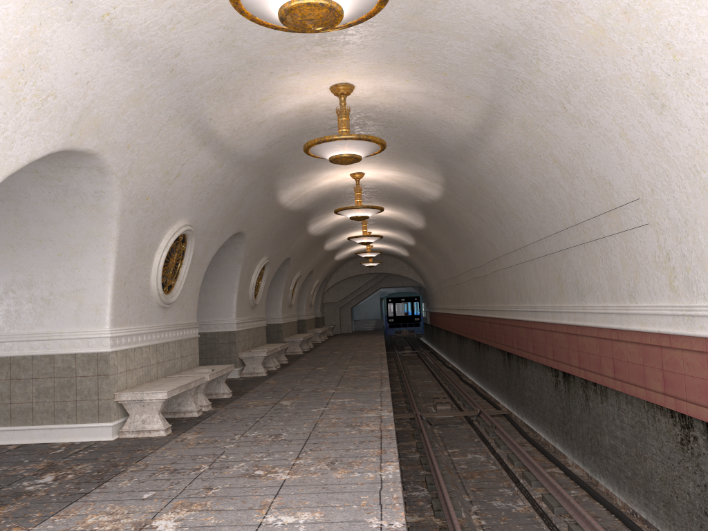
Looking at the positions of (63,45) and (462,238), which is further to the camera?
(462,238)

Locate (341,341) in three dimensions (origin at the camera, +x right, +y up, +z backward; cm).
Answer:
(-50, -312, -2526)

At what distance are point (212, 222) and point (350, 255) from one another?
19.2 m

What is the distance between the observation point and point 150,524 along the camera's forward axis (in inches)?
156

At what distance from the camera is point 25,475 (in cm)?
539

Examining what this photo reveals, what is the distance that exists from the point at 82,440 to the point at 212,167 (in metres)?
3.69

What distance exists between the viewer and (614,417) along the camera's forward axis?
280 inches

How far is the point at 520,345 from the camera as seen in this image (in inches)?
444

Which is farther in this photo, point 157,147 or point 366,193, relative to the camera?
point 366,193

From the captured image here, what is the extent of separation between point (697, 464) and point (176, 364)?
22.1 feet

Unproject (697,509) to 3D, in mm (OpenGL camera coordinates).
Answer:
(2962, -2105, -5280)

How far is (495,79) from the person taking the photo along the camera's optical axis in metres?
6.18

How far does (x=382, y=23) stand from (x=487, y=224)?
627 cm

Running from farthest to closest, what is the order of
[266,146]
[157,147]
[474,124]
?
[266,146] → [474,124] → [157,147]

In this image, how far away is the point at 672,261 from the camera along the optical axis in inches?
205

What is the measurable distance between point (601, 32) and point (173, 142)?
444 cm

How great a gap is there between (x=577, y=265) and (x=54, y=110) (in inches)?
235

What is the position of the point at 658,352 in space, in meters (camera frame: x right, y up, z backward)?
(2.81, -0.81, -5.66)

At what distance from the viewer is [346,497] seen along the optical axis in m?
4.33

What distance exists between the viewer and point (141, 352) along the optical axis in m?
7.75

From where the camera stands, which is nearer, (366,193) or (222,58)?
(222,58)

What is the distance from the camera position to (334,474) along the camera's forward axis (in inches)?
194

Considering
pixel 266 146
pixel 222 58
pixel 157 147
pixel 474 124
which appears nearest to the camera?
pixel 222 58
